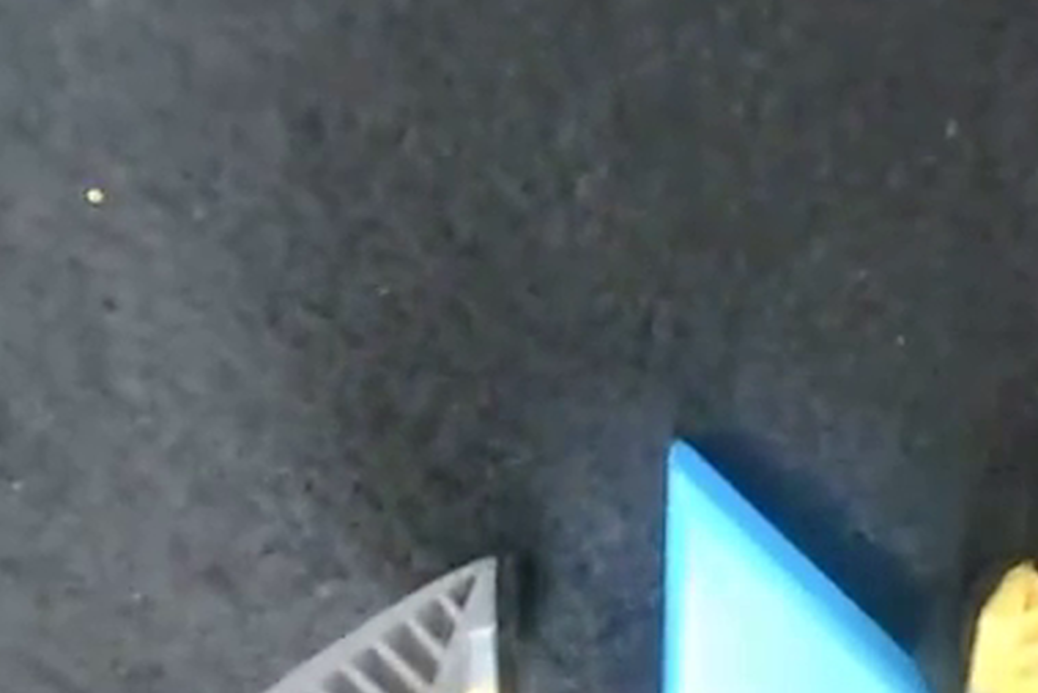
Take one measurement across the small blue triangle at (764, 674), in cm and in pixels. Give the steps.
Real size ≈ 2.4 cm
Edge pixels: (662, 672), (927, 679)
Size in the image = √((927 − 662)² + (679 − 672)²) = 265 px
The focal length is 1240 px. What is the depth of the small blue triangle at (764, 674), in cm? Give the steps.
Distance = focal length × real size ÷ size in the image = 1240 × 2.4 ÷ 265 = 11.2 cm
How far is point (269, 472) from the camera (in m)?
0.106
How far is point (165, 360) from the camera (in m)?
0.101
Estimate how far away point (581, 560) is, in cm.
11.0
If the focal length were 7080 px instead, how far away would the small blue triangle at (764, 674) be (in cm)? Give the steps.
Distance = focal length × real size ÷ size in the image = 7080 × 2.4 ÷ 265 = 64.1 cm
